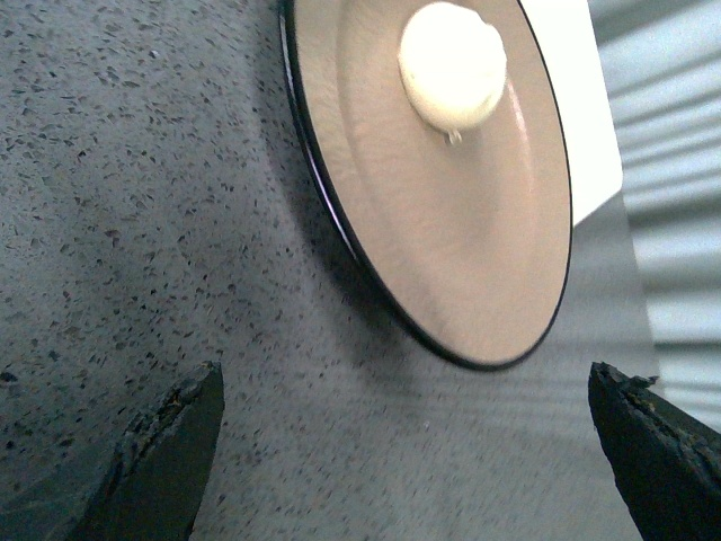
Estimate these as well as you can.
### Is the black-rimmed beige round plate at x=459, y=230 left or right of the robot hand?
Right.

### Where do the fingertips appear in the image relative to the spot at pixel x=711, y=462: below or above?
Above.

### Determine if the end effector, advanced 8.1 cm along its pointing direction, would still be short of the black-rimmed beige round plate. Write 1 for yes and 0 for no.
1

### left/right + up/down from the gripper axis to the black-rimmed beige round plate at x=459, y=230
Right: 4.2 cm and down: 2.6 cm.

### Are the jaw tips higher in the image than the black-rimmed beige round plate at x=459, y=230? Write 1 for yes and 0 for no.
0.

